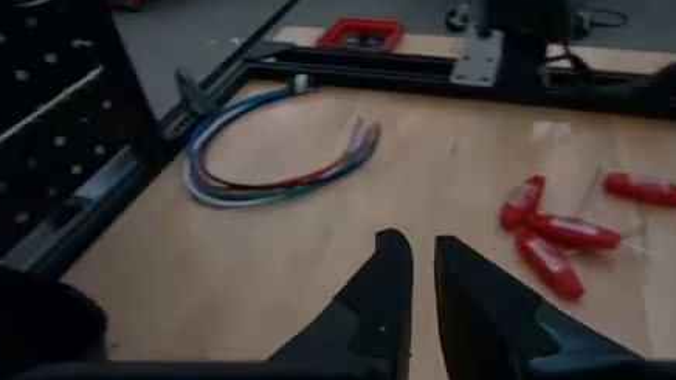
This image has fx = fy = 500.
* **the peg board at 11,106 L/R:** left
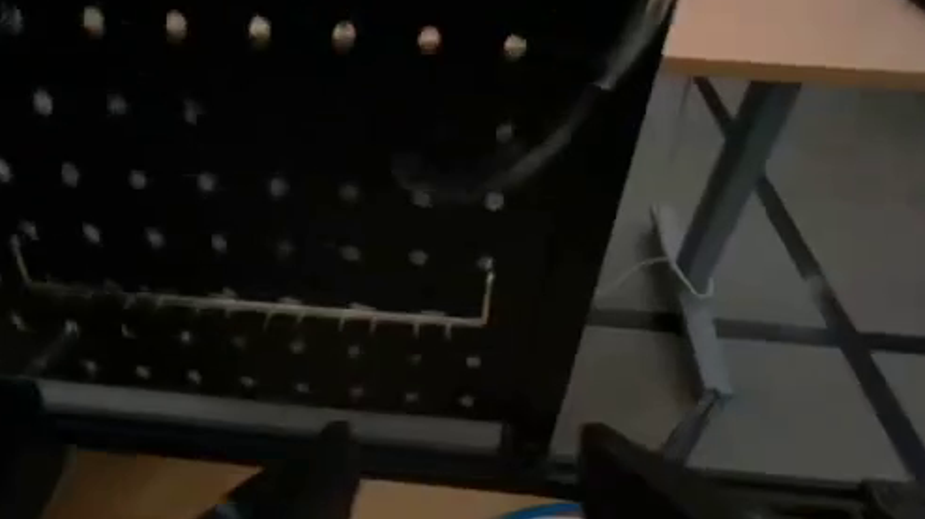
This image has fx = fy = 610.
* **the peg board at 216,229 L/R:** left
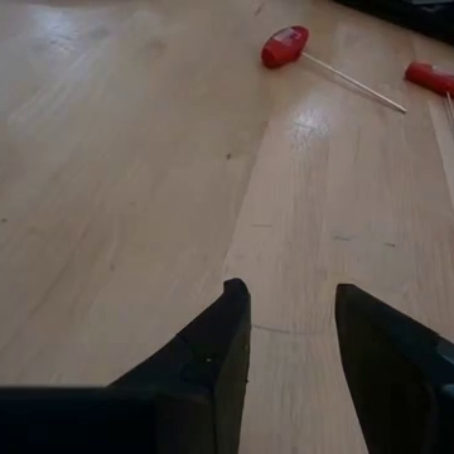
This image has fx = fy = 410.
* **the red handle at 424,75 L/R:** right
